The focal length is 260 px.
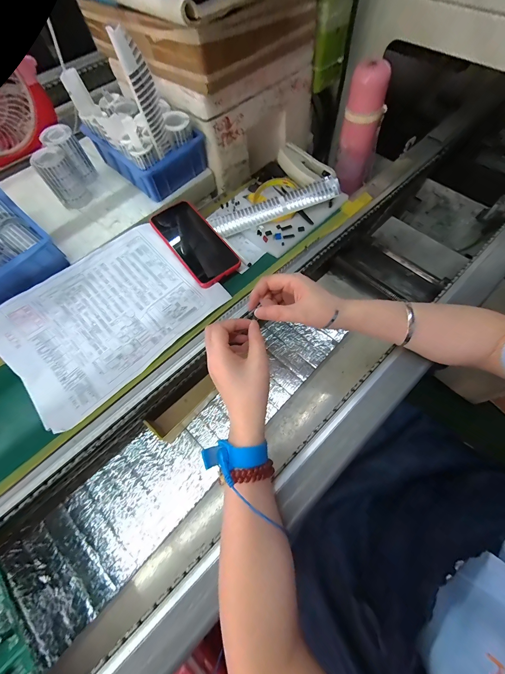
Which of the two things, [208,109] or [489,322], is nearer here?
[489,322]

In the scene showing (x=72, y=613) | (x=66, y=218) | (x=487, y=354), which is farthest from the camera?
(x=66, y=218)

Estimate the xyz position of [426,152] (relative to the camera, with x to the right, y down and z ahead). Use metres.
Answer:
(0.354, -0.375, 0.538)

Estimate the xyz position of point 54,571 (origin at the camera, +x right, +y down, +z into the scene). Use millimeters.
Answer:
(-276, 328, 370)

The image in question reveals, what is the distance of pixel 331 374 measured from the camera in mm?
472

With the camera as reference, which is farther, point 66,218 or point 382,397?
point 66,218

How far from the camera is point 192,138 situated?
17.72 inches

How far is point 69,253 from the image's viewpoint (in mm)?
428

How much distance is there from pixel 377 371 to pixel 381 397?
1.34 inches

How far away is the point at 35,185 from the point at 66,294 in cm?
27.2

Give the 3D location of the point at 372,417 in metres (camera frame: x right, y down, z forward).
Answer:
(0.150, 0.101, 0.330)

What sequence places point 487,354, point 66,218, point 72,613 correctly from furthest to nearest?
1. point 66,218
2. point 72,613
3. point 487,354

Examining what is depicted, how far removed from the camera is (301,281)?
1.005ft

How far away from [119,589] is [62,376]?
0.30 metres

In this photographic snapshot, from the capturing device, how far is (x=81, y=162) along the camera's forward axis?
47.0 centimetres

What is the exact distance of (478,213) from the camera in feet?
1.88

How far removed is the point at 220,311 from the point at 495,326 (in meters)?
0.35

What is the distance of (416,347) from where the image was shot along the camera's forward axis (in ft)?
1.12

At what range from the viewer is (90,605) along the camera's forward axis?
1.162ft

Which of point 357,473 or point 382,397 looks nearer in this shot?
point 382,397

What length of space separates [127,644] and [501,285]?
2.978 feet

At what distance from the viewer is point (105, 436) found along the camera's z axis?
13.87 inches

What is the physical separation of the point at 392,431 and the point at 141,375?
410 millimetres
